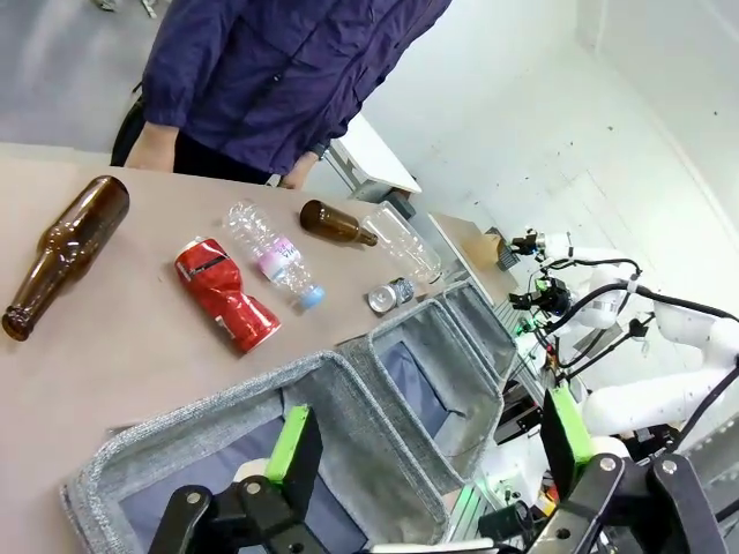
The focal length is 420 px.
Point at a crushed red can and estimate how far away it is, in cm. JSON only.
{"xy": [209, 274], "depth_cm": 40.1}
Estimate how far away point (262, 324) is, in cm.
41.3
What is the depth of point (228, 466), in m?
0.33
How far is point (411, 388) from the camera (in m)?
0.65
